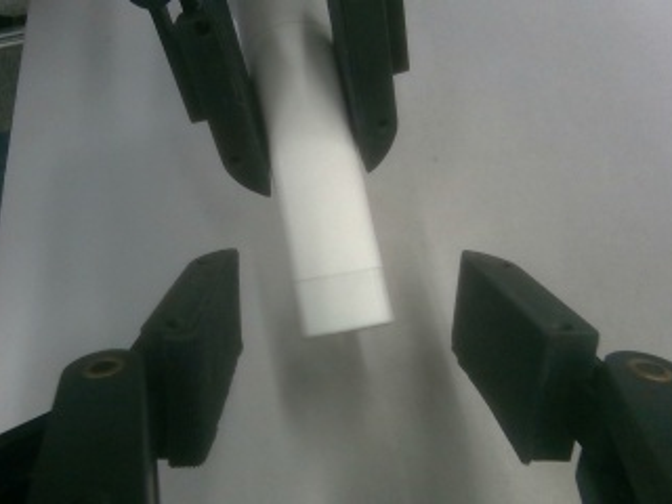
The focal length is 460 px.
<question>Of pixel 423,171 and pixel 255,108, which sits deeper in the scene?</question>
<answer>pixel 423,171</answer>
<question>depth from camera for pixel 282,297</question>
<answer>5.2 inches</answer>
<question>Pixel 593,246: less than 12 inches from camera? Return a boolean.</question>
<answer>true</answer>
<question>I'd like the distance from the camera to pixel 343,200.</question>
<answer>3.8 inches</answer>
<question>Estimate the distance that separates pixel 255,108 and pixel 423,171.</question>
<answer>2.6 inches</answer>
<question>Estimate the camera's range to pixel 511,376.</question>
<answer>2.8 inches</answer>
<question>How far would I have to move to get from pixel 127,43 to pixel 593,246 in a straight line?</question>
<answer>7.1 inches</answer>
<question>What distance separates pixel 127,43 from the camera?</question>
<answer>6.9 inches</answer>
